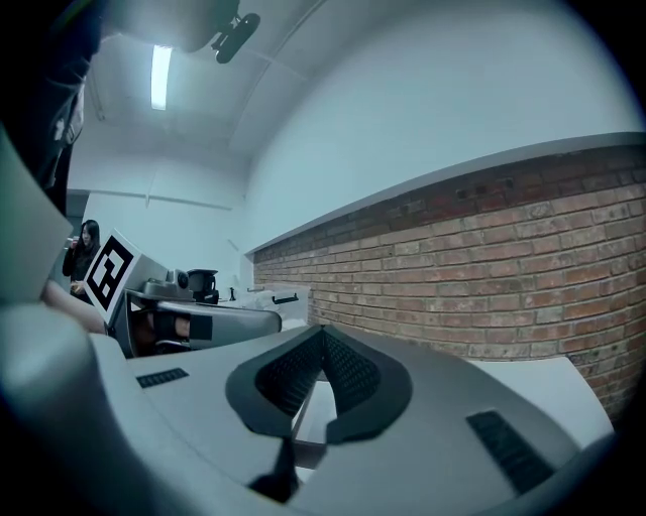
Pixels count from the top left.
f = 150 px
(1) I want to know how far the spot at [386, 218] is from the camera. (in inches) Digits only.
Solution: 27
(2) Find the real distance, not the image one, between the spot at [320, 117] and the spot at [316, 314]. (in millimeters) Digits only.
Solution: 1399
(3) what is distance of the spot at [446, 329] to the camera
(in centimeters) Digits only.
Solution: 46
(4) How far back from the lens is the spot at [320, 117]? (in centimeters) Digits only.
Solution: 87
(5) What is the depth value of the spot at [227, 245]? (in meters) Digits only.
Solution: 2.01
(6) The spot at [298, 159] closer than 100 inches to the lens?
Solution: yes
